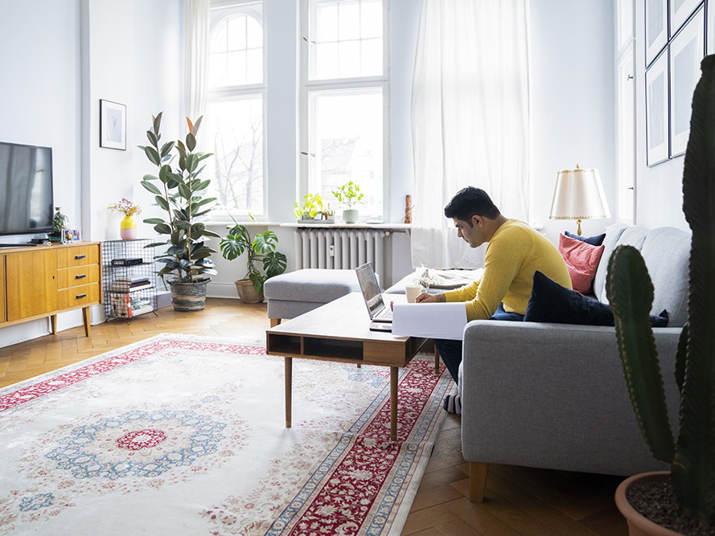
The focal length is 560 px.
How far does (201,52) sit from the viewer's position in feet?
19.4

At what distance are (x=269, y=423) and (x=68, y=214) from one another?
307cm

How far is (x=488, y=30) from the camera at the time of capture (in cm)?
490

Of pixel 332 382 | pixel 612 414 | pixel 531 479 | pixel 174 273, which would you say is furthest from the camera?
pixel 174 273

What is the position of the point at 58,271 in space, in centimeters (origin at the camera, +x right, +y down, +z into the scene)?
(-207, 2, 389)

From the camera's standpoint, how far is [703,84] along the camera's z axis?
1.05 m

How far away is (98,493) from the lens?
1805 millimetres

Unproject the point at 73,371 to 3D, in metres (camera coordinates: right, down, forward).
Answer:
(-1.64, 0.60, 3.24)

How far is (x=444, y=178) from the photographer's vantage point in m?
5.05

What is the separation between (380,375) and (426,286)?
0.66 metres

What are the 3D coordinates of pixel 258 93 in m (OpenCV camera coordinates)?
(-1.04, -1.83, 5.86)

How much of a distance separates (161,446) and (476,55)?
4.21 meters

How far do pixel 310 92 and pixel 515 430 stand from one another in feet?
15.6

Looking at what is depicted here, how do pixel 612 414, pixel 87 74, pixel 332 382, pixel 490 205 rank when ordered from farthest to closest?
pixel 87 74 → pixel 332 382 → pixel 490 205 → pixel 612 414

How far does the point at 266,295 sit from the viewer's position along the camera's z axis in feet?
13.7

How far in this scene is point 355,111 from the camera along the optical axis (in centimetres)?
564

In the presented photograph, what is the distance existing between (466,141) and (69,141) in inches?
131

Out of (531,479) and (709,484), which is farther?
(531,479)

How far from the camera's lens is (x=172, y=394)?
2815 mm

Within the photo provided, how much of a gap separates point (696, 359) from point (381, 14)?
515 cm

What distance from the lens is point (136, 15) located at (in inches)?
209

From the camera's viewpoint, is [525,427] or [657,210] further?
[657,210]

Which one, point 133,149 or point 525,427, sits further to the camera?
point 133,149
